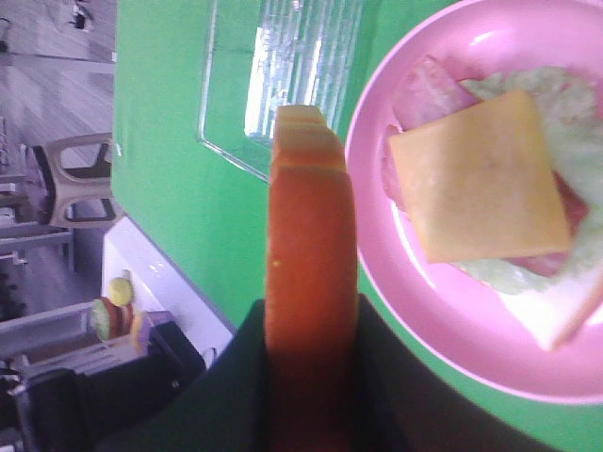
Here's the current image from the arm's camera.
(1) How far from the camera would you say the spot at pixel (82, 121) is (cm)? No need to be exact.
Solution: roughly 282 cm
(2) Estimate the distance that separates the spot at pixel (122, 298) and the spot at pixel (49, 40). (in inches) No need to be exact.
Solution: roughly 98 in
